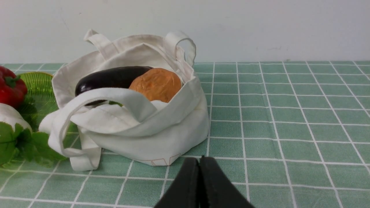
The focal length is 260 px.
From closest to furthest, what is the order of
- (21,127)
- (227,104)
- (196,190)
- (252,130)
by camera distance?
(196,190) < (21,127) < (252,130) < (227,104)

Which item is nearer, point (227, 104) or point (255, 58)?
point (227, 104)

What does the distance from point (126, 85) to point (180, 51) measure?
93mm

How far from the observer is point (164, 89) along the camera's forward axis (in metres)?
0.348

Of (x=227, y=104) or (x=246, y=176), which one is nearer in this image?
(x=246, y=176)

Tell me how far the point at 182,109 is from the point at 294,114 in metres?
0.206

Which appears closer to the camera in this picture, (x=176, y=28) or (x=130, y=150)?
(x=130, y=150)

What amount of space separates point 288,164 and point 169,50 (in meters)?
0.235

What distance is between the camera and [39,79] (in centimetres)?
48.7

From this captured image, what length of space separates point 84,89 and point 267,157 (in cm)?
25.4

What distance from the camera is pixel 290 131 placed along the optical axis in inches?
15.21

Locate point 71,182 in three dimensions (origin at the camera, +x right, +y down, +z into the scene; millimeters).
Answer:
(-148, 91, 327)

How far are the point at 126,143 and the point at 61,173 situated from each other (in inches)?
4.14

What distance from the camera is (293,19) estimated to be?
0.520 m

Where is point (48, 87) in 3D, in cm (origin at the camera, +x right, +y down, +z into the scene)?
(-26.0, -3.9, 48.1)

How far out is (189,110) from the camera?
325mm

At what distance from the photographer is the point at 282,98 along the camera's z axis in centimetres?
46.0

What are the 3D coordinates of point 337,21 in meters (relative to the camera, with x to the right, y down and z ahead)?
(0.288, -0.171, 0.515)

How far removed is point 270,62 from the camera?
1.887 ft

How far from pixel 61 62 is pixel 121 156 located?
36.8 cm

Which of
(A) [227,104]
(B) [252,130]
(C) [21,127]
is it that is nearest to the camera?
(C) [21,127]

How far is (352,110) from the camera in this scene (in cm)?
42.2

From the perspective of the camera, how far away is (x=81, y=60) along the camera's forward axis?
41.3cm
